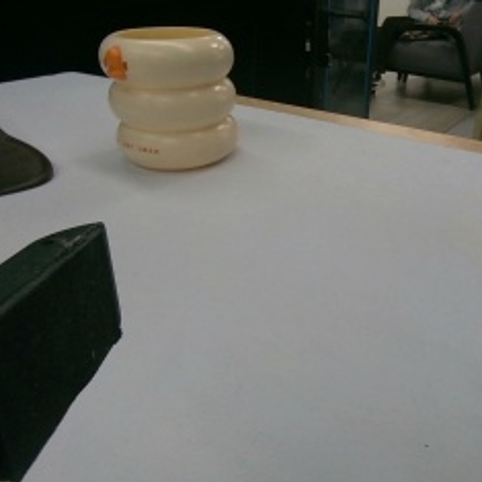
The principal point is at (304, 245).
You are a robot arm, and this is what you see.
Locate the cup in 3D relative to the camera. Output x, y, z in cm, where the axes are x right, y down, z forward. (-9.8, -13.1, 32.1)
